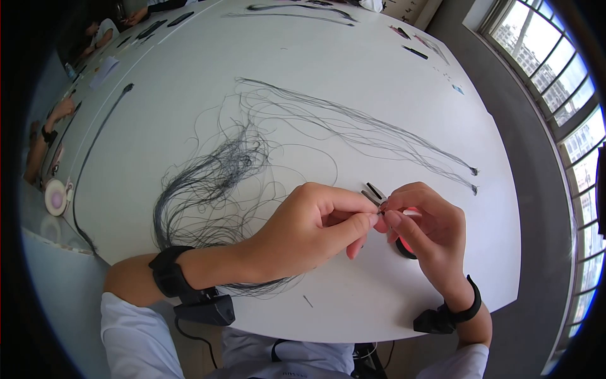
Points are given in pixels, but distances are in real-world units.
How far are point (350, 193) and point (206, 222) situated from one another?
17.5 centimetres

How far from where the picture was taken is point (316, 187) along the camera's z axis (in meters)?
0.142

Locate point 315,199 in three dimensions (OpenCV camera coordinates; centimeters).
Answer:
(-0.1, 0.6, 13.5)

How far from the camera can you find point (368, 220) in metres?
0.145

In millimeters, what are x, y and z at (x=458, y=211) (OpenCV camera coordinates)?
(126, 18, 138)

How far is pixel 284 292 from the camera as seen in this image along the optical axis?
0.198 meters

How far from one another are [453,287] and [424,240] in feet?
0.228

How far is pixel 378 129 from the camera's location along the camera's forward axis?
292mm

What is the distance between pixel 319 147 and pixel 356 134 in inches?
2.55

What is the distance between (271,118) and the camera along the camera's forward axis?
268 millimetres

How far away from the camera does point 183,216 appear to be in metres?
0.206

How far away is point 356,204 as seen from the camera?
0.483ft

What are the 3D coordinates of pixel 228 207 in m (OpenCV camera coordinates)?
(-0.106, 0.019, 0.218)

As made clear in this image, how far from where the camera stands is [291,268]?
12.5 cm

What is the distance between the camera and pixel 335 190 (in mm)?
145

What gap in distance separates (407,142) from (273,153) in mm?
220
